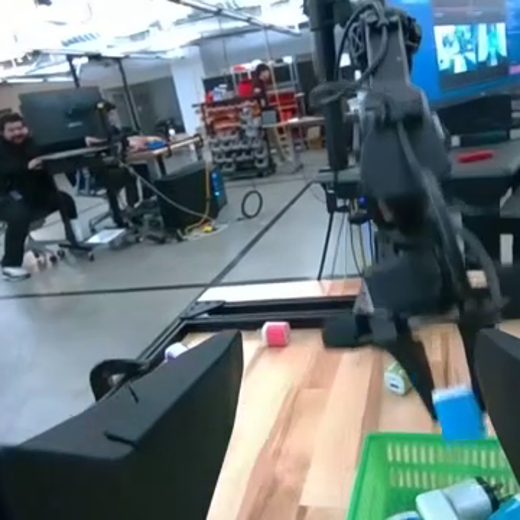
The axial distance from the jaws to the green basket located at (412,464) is 22 cm.
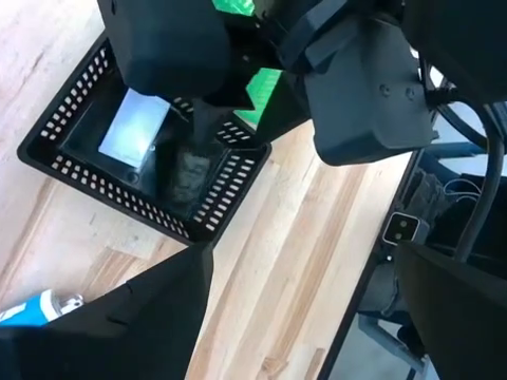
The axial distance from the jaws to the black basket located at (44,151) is 14 cm.
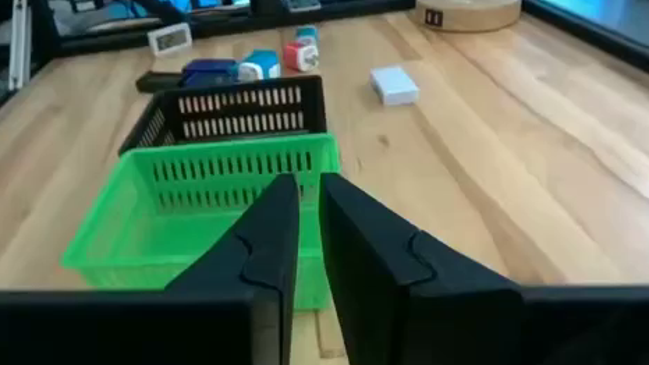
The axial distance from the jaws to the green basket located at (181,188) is 20 cm.
